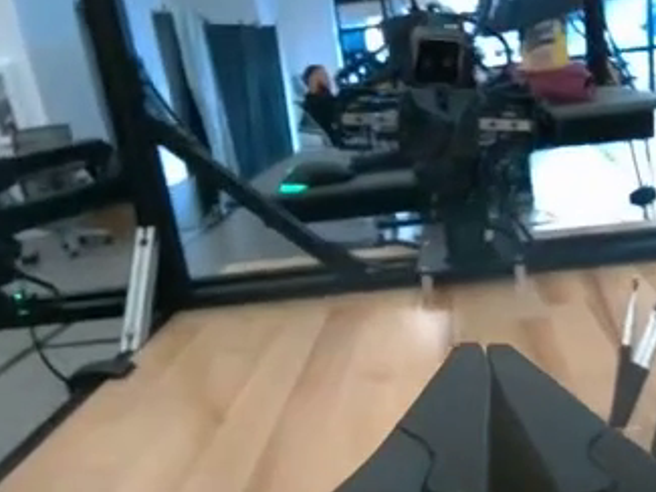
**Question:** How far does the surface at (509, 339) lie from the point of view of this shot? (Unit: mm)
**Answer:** It's 578 mm away.

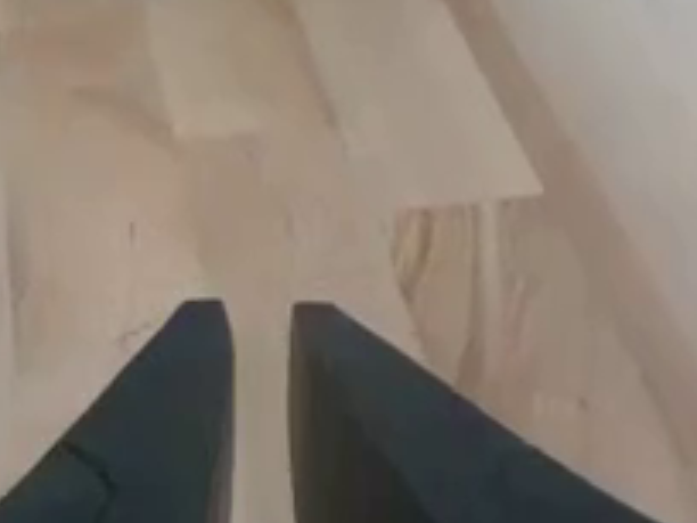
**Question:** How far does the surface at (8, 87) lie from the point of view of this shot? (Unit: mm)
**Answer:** It's 303 mm away.

